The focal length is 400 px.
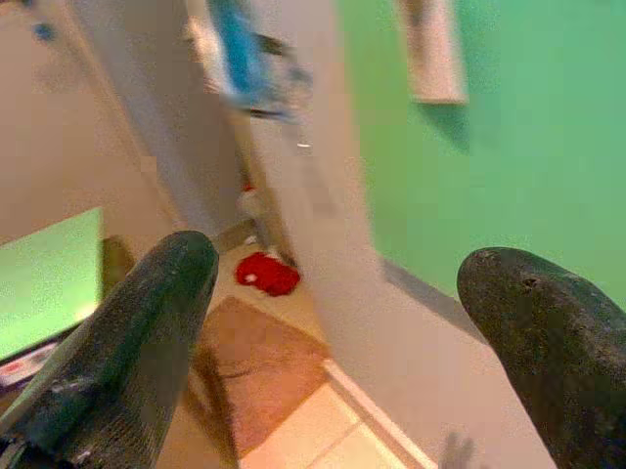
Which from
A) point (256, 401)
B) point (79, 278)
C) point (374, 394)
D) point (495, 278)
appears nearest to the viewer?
point (495, 278)

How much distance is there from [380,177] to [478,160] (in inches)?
4.33

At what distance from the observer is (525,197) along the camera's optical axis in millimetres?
245

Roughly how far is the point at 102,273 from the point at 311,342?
573mm

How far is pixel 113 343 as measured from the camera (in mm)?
61

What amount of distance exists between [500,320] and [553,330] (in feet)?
0.05

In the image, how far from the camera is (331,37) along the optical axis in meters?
0.33

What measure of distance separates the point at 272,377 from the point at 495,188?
2.790 ft

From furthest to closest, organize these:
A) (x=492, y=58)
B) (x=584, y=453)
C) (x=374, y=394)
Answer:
(x=374, y=394)
(x=492, y=58)
(x=584, y=453)

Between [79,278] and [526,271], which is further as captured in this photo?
[79,278]

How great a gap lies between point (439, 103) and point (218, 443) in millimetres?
802

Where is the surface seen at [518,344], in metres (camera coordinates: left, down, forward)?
(-0.042, 0.023, 0.079)

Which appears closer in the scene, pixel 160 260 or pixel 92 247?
pixel 160 260

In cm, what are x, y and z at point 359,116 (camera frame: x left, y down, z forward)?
(-4.3, -9.9, 34.4)

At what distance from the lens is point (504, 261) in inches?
3.37

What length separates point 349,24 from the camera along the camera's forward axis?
0.980 ft

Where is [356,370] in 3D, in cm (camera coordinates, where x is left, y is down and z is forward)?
(-9.3, 28.5, 79.2)

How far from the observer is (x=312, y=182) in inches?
20.16

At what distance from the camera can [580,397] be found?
6.3 centimetres

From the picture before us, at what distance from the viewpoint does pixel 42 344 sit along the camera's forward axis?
502mm

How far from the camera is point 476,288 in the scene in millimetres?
94

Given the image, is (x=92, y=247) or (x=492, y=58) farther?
(x=92, y=247)
